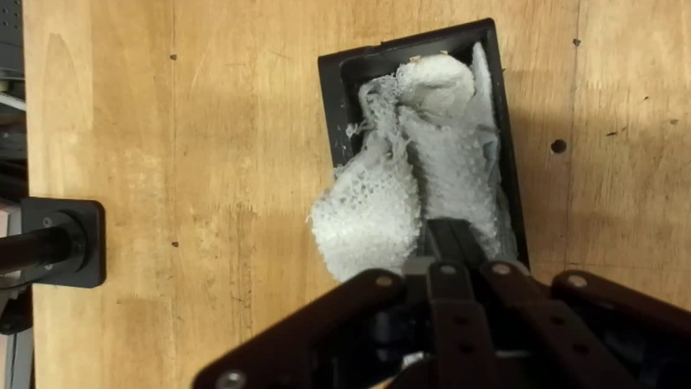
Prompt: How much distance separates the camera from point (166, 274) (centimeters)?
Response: ~39.7 centimeters.

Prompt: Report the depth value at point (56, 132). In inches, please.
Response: ~16.4 inches.

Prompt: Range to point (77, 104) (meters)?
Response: ~0.407 meters.

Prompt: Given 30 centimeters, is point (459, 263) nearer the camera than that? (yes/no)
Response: Yes.

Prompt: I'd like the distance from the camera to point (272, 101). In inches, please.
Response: ~14.1 inches.

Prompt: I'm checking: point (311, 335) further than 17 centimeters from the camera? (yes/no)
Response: No.

